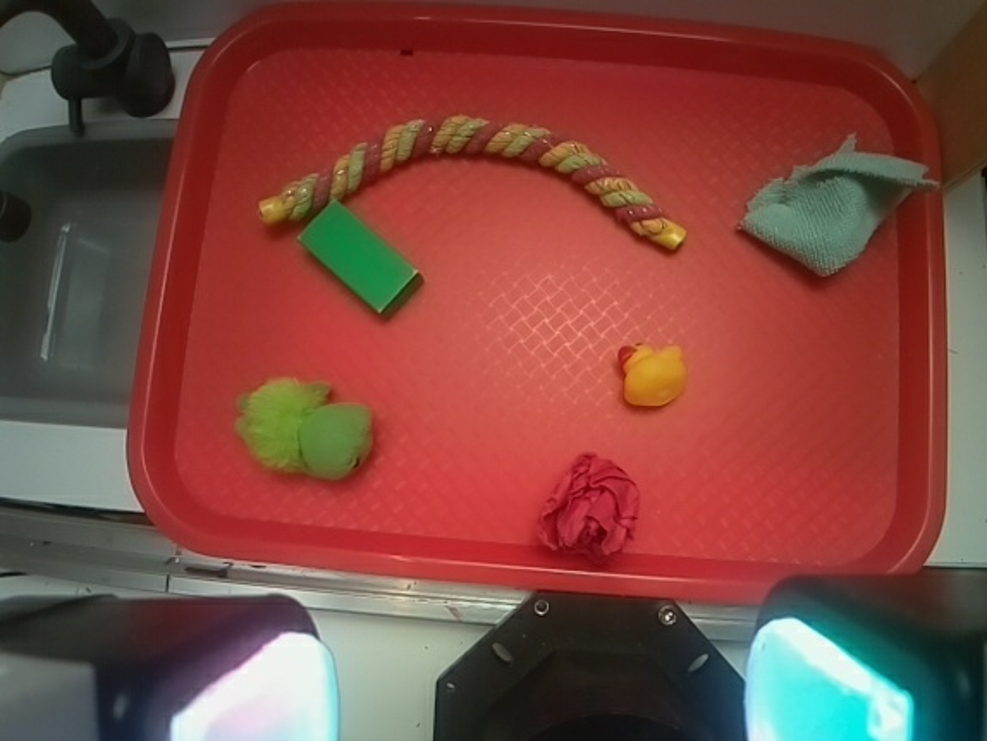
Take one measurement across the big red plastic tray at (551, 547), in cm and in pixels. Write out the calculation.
Real span ≈ 41.2 cm
Opposite edges: (156, 270), (943, 330)
Apparent span = sqrt((943 - 156)^2 + (330 - 270)^2) = 789 px
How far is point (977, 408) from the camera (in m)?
0.289
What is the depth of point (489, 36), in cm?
30.3
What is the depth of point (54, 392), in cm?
30.2
